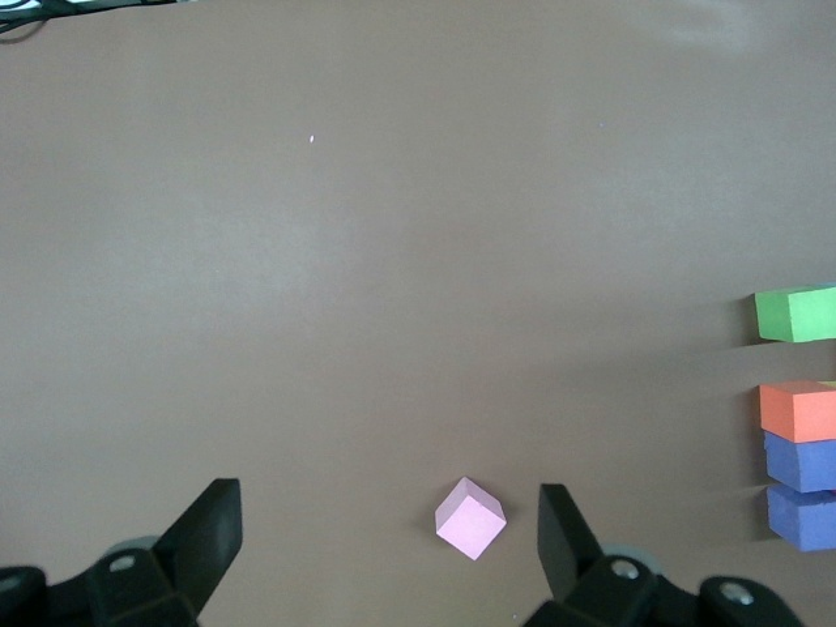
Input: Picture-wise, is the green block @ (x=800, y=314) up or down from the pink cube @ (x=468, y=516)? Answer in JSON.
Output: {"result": "up"}
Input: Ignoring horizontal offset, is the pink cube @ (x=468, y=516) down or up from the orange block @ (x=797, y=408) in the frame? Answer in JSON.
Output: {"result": "down"}
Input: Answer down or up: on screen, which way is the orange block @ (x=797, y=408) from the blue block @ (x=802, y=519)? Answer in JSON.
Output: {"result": "up"}
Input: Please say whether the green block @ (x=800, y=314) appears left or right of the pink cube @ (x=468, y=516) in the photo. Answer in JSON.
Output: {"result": "right"}
